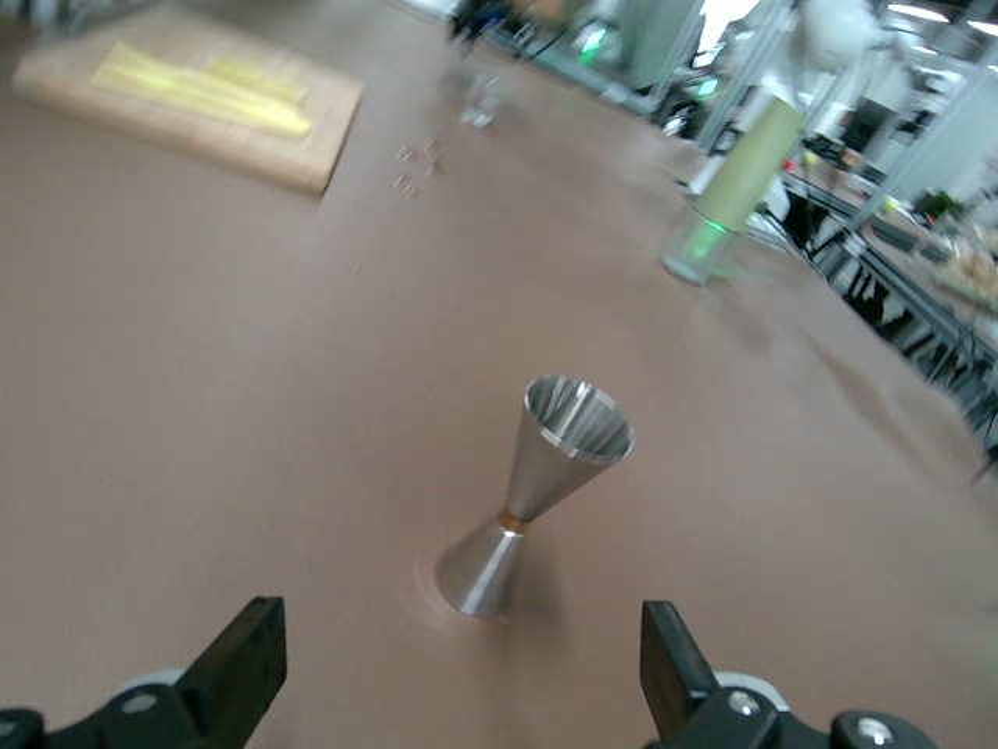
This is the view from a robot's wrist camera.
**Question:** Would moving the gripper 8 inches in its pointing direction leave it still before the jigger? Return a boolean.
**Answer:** False

